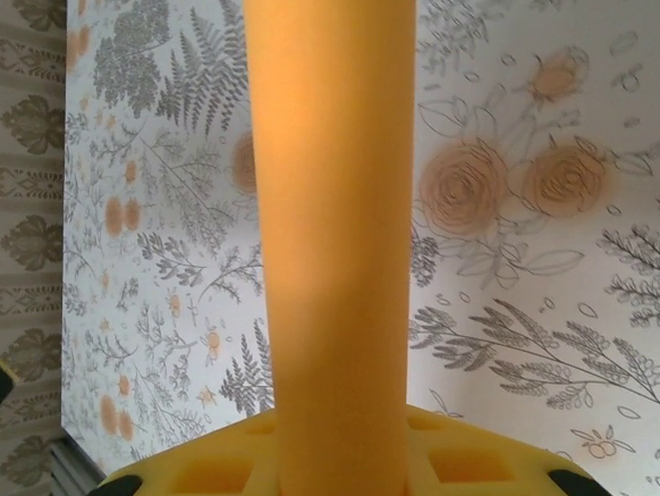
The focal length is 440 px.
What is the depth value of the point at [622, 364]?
15.1 cm
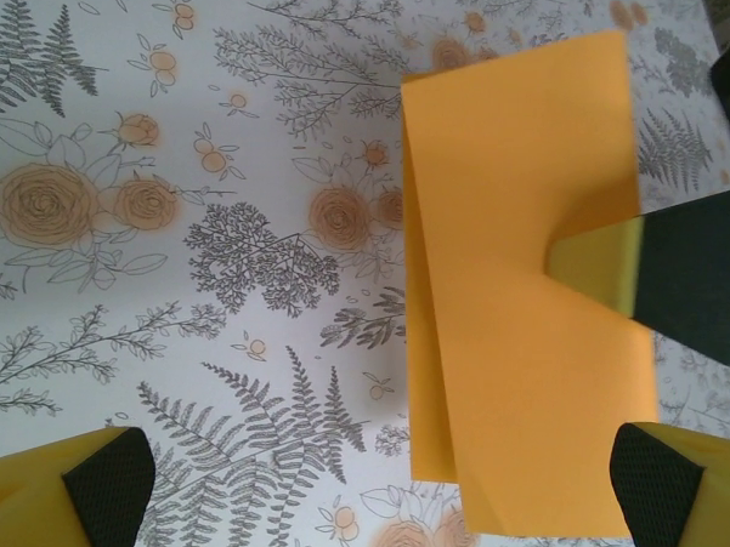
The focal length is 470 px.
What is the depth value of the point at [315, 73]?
30.1 cm
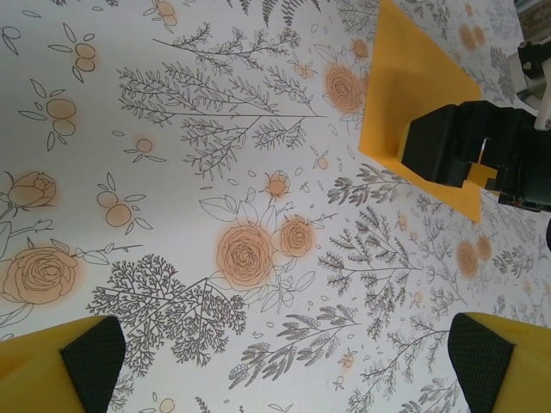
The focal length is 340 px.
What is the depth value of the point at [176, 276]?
18.7 cm
